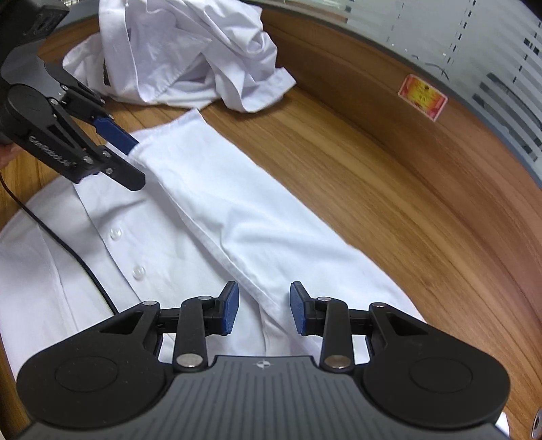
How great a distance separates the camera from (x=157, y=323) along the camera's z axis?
7.8 centimetres

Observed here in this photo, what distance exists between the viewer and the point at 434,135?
0.849 ft

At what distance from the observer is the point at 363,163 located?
298 mm

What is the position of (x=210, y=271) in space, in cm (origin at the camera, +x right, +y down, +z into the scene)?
(-3.5, 3.2, 18.1)

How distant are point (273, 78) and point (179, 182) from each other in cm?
23.0

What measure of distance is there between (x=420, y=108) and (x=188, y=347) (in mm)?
354

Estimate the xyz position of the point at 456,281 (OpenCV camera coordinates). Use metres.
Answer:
(0.226, 0.063, 0.221)

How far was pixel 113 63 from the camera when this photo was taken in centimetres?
25.7

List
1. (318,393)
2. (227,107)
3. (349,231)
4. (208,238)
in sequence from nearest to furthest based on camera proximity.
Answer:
(318,393)
(208,238)
(349,231)
(227,107)

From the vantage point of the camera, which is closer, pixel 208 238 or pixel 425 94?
pixel 208 238

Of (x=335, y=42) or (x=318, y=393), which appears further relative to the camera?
(x=335, y=42)

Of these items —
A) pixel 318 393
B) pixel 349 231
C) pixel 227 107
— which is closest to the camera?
pixel 318 393

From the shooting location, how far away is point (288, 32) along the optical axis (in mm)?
337

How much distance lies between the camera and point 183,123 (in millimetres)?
280

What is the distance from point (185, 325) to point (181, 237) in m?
0.143

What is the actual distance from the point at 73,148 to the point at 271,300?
17.7 cm

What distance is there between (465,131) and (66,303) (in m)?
0.460

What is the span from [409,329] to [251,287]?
111 mm

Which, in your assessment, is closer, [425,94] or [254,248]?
[254,248]

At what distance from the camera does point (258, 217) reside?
0.645 feet

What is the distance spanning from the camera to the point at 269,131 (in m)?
0.308

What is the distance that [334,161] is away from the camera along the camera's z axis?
29.2cm

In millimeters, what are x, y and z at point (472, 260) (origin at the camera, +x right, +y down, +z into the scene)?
(276, 43, 240)
